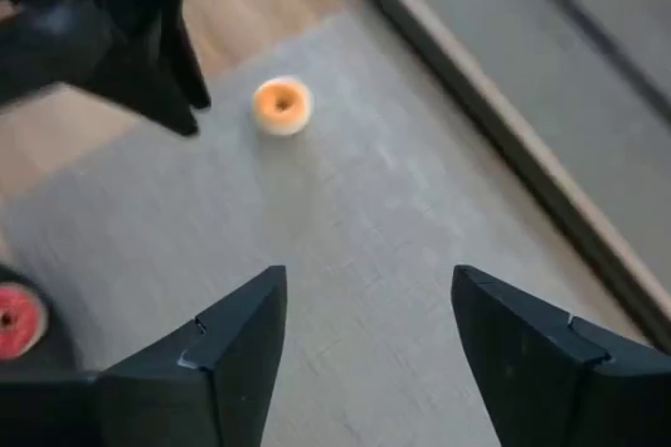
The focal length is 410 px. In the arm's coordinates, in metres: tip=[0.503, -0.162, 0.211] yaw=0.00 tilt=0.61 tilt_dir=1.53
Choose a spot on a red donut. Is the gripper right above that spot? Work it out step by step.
Red donut: at (5, 328)
Spot straight below the gripper: (347, 314)
Gap right in the picture ≈ -0.235 m
Gap up in the picture ≈ -0.013 m
Picture right, in the arm's axes = (cos(yaw), sin(yaw)) = (cos(0.00), sin(0.00)) = (1.000, 0.000)
Picture up, in the arm's axes = (-sin(yaw), cos(yaw)) = (0.000, 1.000)
Move = gap right × picture right + gap up × picture up = -0.235 × (1.000, 0.000) + (-0.013) × (0.000, 1.000) = (-0.235, -0.013) m
Goal = tip + move = (0.503, -0.162) + (-0.235, -0.013) = (0.268, -0.175) m
Length of the move = √((-0.235)² + (-0.013)²) = 0.235 m
Lined up (within 0.02 m)? 0.235 ≥ 0.02, so no
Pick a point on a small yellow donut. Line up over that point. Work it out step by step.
Small yellow donut: at (282, 98)
Spot straight below the gripper: (347, 314)
Gap right in the picture ≈ -0.054 m
Gap up in the picture ≈ 0.170 m
Picture right, in the arm's axes = (cos(yaw), sin(yaw)) = (cos(0.00), sin(0.00)) = (1.000, 0.000)
Picture up, in the arm's axes = (-sin(yaw), cos(yaw)) = (0.000, 1.000)
Move = gap right × picture right + gap up × picture up = -0.054 × (1.000, 0.000) + 0.170 × (0.000, 1.000) = (-0.054, 0.170) m
Goal = tip + move = (0.503, -0.162) + (-0.054, 0.170) = (0.449, 0.008) m
Length of the move = √((-0.054)² + 0.170²) = 0.178 m
Lined up before the move (within 0.02 m)? 0.178 ≥ 0.02, so no
